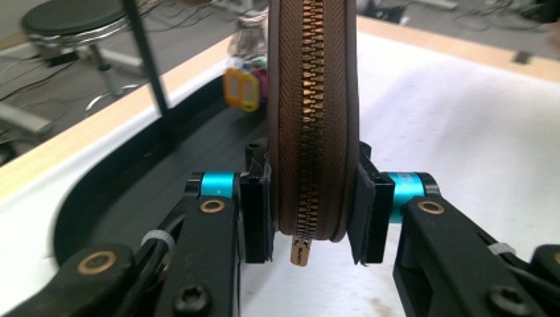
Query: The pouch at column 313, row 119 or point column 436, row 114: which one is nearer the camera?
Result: pouch at column 313, row 119
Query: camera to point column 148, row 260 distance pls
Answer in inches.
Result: 2.5
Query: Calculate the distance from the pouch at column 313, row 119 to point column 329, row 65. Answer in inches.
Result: 0.7
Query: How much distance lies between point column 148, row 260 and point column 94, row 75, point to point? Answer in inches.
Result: 76.0
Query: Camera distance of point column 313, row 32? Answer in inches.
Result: 3.5
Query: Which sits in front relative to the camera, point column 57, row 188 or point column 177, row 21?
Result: point column 57, row 188
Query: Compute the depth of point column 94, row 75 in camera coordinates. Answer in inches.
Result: 63.8
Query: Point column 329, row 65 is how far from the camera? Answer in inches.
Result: 3.5
